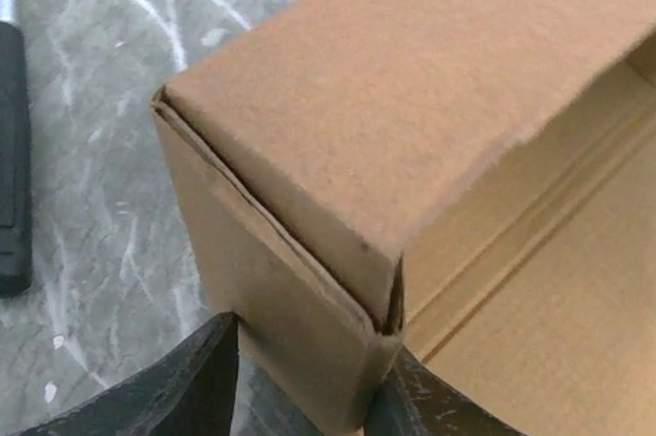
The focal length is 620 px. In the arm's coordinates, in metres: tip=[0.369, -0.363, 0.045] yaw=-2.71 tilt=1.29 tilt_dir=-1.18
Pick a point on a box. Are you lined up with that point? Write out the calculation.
Box: at (633, 299)
Going straight down, the gripper lands at: (298, 326)
Gap right in the picture ≈ 0.106 m
Gap up in the picture ≈ 0.020 m
Picture right, in the arm's axes = (cos(yaw), sin(yaw)) = (cos(-2.71), sin(-2.71)) = (-0.908, -0.418)
Picture up, in the arm's axes = (-sin(yaw), cos(yaw)) = (0.418, -0.908)
Move = gap right * picture right + gap up * picture up = 0.106 * (-0.908, -0.418) + 0.020 * (0.418, -0.908) = (-0.088, -0.062) m
New position = tip + move = (0.369, -0.363) + (-0.088, -0.062) = (0.281, -0.425) m
Distance to move = sqrt((-0.088)^2 + (-0.062)^2) = 0.108 m
Lined up (within 0.02 m)? 0.108 >= 0.02, so no
